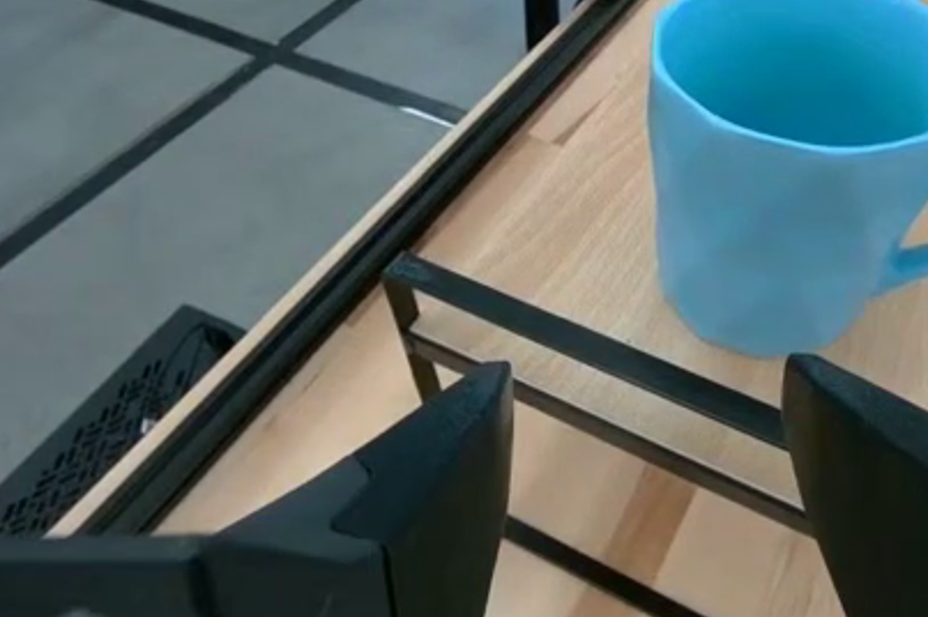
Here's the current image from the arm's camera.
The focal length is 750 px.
The lateral move that lines the hand up with the blue mug at [816, 77] is 6.5cm to the right.
In the wrist view, the vertical jog that puts the tool tip in line with the blue mug at [816, 77] is 3.0cm up.
The along-axis distance from the fingertips to the blue mug at [816, 77] works out to 14.4cm.
